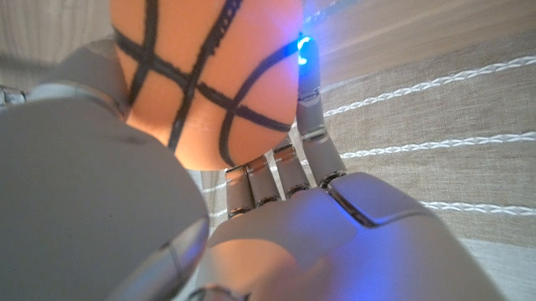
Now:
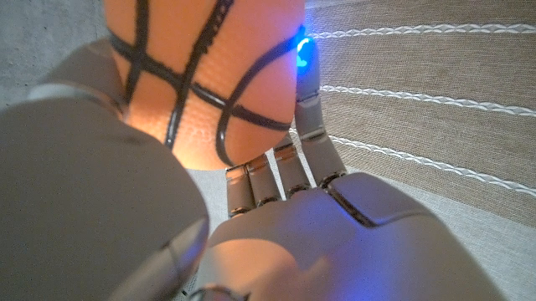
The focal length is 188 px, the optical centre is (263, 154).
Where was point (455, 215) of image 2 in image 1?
out of view
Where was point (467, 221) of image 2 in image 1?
out of view
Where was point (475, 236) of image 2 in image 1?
out of view
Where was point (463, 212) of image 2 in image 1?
out of view
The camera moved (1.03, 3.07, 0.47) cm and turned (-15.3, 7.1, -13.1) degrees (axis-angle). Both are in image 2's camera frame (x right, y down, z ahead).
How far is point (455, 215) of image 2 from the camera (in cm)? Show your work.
Same point in image 1: out of view, so can't triangulate
Depth ≈ 34.4 cm
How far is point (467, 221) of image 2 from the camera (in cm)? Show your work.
Same point in image 1: out of view, so can't triangulate
Depth ≈ 33.5 cm
